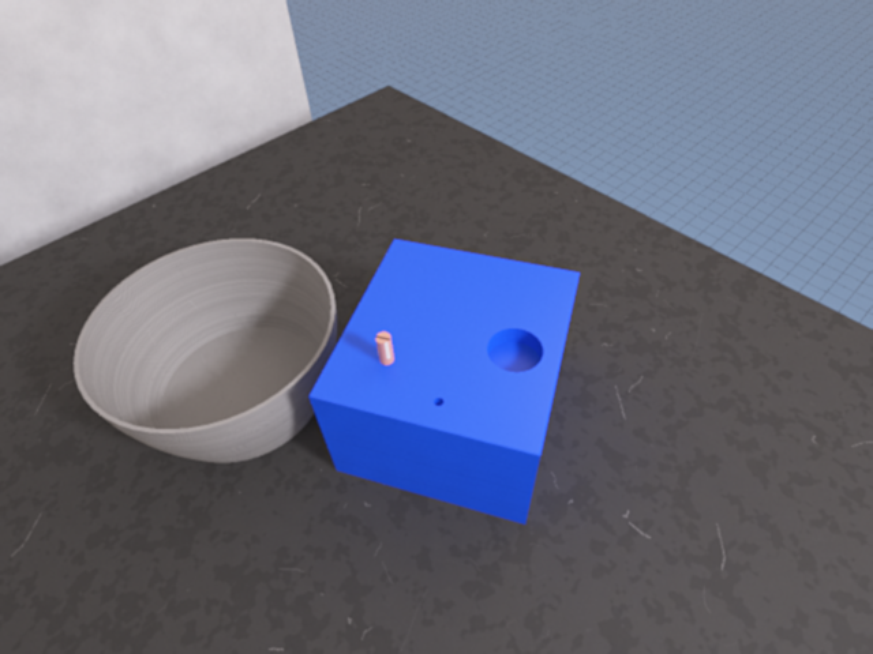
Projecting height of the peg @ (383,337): 1.5 centimeters
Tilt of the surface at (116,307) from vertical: 6 degrees
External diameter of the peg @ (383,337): 0.6 centimeters
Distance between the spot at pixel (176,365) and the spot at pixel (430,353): 17.5 centimeters
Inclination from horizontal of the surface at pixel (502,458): 90 degrees
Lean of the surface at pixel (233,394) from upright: 90 degrees
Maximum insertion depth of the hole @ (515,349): 1.0 centimeters
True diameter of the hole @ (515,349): 2.5 centimeters
